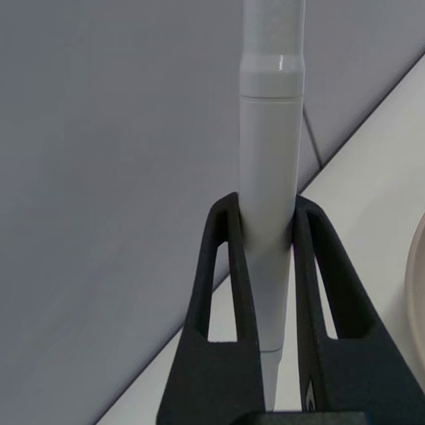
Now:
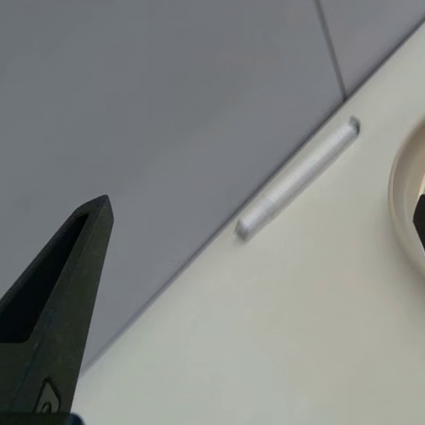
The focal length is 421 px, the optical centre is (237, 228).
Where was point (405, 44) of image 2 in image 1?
[389, 97]
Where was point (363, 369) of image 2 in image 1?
out of view
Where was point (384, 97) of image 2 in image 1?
[373, 163]
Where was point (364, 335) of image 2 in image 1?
out of view
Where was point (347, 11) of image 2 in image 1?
[318, 52]
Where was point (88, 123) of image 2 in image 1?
out of view
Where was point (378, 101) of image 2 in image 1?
[365, 168]
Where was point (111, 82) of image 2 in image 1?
out of view
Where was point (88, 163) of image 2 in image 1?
out of view
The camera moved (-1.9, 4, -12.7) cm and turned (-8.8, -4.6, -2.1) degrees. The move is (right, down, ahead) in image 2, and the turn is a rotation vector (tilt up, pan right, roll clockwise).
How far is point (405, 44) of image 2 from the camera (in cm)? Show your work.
In image 1: (389, 97)
Lens distortion: small
Without the rotation = (389, 97) rotated by (8.8, 4.6, 2.1) degrees = (446, 23)
Disparity in x = 446 − 405 = 41 px
Pixels from centre = 446 − 237 = 209 px
Depth = (focal length × move right − pixels from centre × move ahead) / disparity = (421 × (-1.9) − 209 × (-12.7)) / 41 = (-799.9 − (-2654.3)) / 41 = 1854.4 / 41 = 45.2 cm
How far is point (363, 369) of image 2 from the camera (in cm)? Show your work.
In image 1: out of view, so can't triangulate
Depth by eye ≈ 31.0 cm
